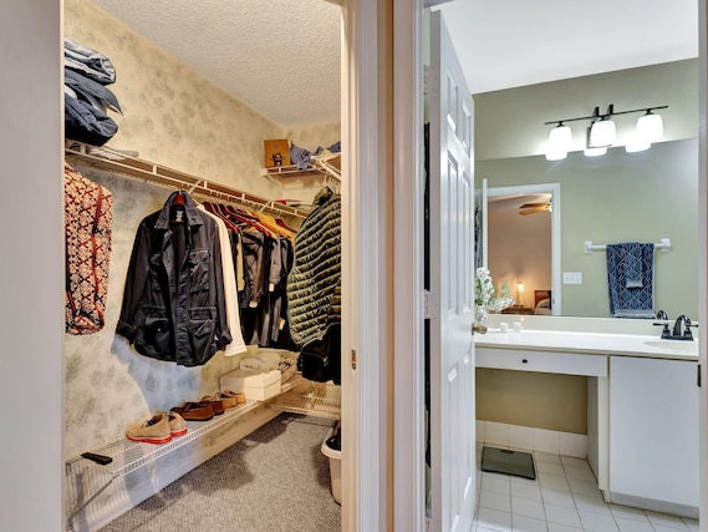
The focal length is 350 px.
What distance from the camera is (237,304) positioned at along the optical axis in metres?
2.08

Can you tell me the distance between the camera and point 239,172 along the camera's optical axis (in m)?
2.73

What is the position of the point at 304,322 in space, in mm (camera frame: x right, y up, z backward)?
(-226, -258, -1614)

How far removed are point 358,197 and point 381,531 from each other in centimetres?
102

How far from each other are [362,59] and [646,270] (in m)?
2.26

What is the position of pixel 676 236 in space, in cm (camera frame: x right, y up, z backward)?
(201, 19, -211)

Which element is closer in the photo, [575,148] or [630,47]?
[630,47]

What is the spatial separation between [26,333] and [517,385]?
2.61 m

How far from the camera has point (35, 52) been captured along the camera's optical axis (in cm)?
62

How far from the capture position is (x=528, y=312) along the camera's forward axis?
2.47 metres

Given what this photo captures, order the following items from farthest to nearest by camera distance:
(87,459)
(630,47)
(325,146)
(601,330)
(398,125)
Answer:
(325,146)
(601,330)
(630,47)
(87,459)
(398,125)

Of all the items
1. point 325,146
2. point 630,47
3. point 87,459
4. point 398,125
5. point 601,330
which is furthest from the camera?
point 325,146

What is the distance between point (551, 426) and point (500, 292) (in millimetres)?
965

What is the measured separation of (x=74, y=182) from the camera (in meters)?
1.46

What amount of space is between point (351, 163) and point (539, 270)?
1.97m

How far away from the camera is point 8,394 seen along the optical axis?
22.7 inches

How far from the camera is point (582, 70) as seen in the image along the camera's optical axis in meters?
2.16

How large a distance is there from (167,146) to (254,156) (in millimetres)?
802

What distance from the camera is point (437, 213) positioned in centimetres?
117

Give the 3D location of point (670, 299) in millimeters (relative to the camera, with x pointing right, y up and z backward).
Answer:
(1978, -211, -2114)

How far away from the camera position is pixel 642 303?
2.18 m

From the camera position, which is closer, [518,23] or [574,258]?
[518,23]

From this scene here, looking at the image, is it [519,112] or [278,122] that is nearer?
[519,112]
